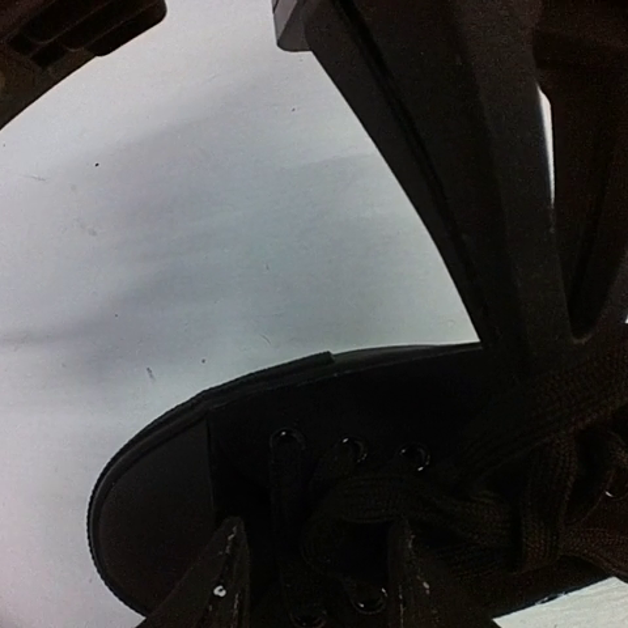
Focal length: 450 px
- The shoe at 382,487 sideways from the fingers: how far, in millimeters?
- Right 13 mm
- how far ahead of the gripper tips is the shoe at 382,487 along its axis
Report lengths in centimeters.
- Roughly 0.7 cm
